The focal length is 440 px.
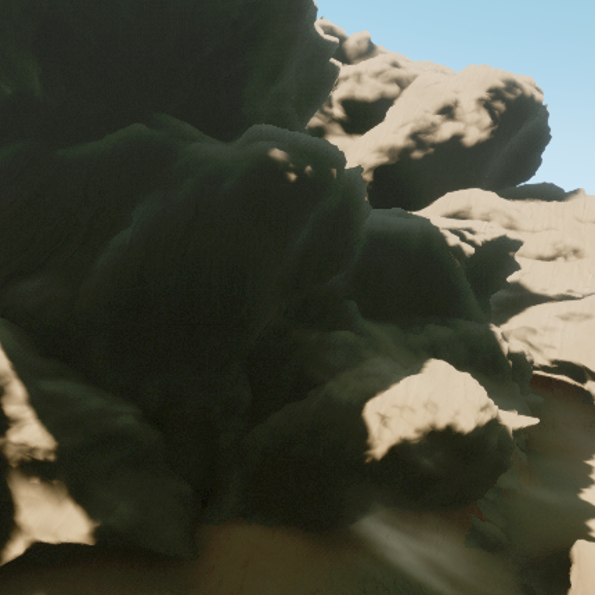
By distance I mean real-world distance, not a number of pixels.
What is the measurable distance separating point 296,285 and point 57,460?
829 inches

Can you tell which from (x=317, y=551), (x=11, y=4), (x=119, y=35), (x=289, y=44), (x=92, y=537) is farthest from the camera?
(x=289, y=44)

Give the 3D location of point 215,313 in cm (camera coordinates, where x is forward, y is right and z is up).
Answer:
(3232, -595, -130)

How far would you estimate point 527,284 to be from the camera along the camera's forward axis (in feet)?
227

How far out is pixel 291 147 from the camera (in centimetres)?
3582

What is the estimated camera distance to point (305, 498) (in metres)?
26.6

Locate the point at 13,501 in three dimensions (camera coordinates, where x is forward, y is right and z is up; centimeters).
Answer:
(2235, -1471, -1062)

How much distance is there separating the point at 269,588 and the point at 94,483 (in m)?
11.3

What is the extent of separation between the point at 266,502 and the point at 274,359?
11.6 meters

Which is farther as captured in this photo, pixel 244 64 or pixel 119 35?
pixel 244 64

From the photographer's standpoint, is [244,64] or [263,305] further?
[244,64]

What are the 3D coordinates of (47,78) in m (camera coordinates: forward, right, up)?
(40.44, -21.20, 18.37)

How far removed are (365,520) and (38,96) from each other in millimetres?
44925

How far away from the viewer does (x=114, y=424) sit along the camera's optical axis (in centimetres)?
2711

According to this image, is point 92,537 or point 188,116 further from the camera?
point 188,116

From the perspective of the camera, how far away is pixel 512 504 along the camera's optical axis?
1335 inches

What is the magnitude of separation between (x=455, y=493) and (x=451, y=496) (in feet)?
1.19

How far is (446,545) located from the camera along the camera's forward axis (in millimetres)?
27262

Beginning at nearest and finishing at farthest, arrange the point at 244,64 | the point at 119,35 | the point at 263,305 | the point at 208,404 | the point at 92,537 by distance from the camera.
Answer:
the point at 92,537, the point at 208,404, the point at 263,305, the point at 119,35, the point at 244,64

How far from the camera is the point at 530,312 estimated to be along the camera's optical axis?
66.1 meters

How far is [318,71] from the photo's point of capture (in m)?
66.1

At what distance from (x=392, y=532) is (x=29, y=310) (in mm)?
29121

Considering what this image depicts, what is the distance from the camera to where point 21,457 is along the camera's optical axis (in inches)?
924
